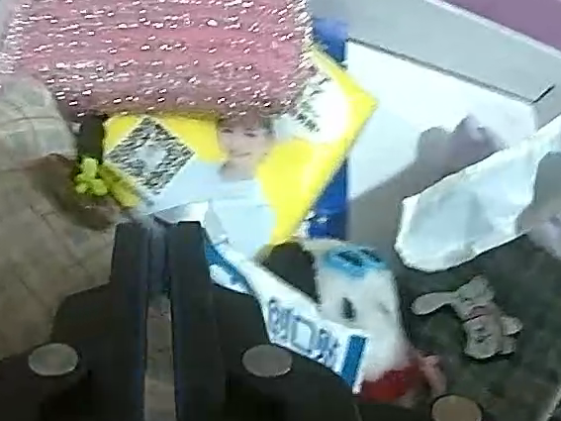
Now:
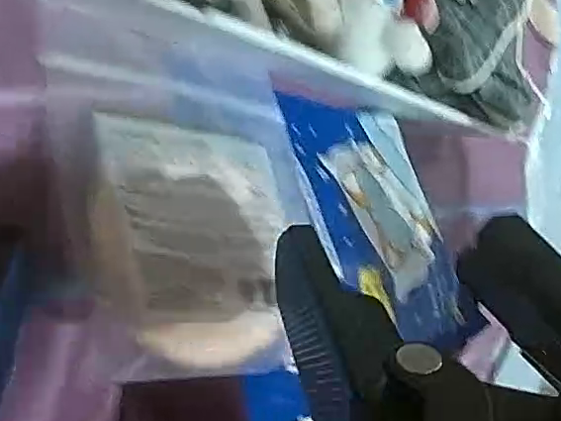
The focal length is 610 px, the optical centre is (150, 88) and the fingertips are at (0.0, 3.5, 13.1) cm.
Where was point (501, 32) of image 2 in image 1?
[556, 374]
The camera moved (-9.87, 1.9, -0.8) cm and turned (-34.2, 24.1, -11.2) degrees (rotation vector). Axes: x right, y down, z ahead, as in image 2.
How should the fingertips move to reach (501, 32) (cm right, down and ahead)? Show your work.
Same point in image 1: (556, 374)
Lens distortion: significant, but it mostly cancels in the depth
With the camera's turn undone = (556, 374) rotated by (34.2, -24.1, 11.2) degrees = (213, 10)
Shift in x = 213 - 501 = -288 px
Pixels from centre = 213 - 150 = 63 px
Depth = (focal length * move right - pixels from centre * move ahead) / shift = (610 * (-9.87) - 63 * (-0.8)) / (-288) = (-6020.7 - (-50.4)) / (-288) = -5970.3 / (-288) = 20.7 cm
Right of the camera ≈ 13.5 cm
Down from the camera ≈ -2.2 cm
Offset = (right, down, depth) - fingertips = (13.5, -2.2, 20.7) - (0.0, 3.5, 13.1) = (13.5, -5.7, 7.6) cm
Between the fingers? no
